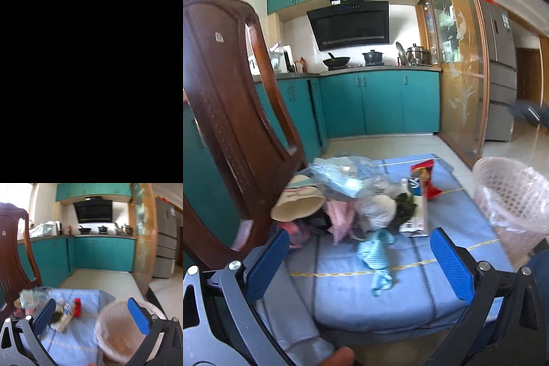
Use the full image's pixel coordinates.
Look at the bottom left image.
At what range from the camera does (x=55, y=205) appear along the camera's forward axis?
1.502 metres

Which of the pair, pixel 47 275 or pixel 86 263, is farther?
pixel 86 263

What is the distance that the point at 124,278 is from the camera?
5.236 feet

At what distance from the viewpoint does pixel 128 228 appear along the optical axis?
1720 millimetres

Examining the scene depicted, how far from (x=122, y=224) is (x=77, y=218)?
3.818 ft

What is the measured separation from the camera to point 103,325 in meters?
0.235

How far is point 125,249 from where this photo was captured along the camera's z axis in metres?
1.618

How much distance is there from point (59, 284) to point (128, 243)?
1.513 metres

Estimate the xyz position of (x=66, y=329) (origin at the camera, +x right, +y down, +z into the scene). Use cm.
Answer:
(-9.3, 20.7, 27.0)

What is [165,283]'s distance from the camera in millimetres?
1343

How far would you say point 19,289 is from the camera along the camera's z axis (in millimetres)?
328

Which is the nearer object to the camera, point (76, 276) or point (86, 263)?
point (76, 276)

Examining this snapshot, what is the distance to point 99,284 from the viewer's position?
1.423 m

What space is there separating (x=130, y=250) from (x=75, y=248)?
3.797ft

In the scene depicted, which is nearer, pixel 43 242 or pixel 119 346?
pixel 119 346

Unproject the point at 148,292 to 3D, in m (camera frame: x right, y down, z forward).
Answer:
(0.900, 0.279, 1.129)

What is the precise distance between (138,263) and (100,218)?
4.557 feet
